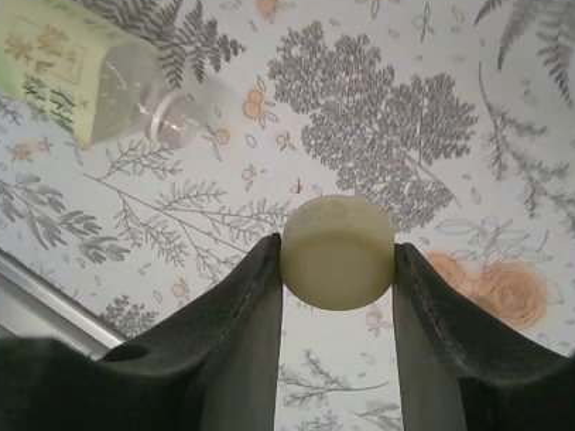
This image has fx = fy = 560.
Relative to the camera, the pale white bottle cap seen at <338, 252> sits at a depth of 0.13 m.
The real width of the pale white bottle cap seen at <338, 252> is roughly 0.03 m.
